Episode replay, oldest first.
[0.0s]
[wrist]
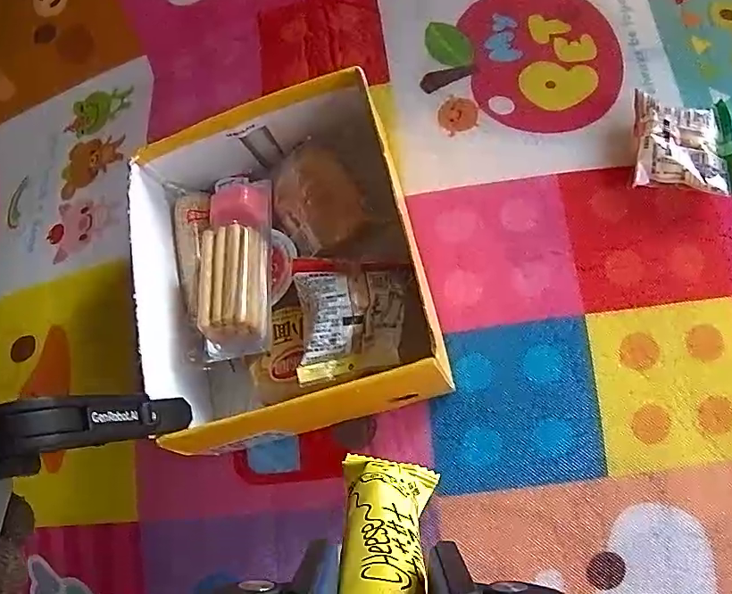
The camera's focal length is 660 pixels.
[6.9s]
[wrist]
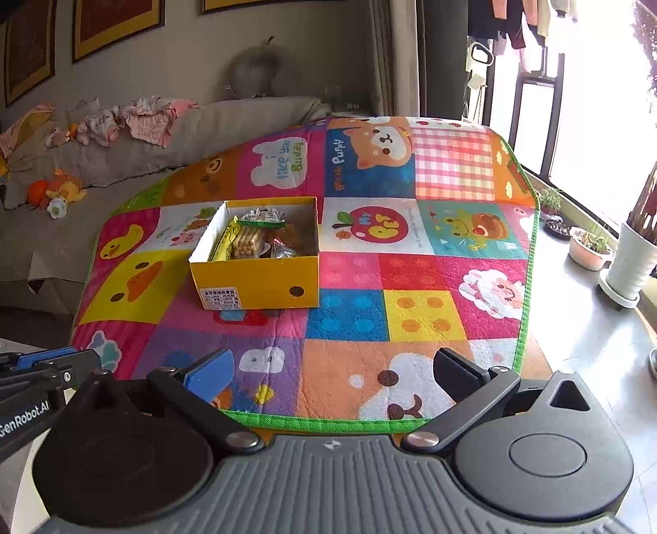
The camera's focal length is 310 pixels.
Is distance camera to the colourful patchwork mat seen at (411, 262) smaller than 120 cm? yes
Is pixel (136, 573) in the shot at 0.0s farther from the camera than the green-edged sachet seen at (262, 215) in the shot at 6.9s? no
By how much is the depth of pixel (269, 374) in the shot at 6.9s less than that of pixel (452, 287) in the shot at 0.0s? 9.7 cm
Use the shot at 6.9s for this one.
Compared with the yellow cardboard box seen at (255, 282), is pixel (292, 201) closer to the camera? no
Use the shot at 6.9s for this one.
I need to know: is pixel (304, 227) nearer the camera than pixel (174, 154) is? yes
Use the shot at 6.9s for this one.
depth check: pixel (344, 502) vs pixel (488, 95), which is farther pixel (488, 95)
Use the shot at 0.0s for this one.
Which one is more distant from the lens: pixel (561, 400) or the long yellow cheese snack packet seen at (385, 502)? pixel (561, 400)
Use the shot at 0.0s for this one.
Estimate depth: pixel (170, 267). about 40.0 cm
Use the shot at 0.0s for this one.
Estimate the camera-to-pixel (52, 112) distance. about 54.3 cm
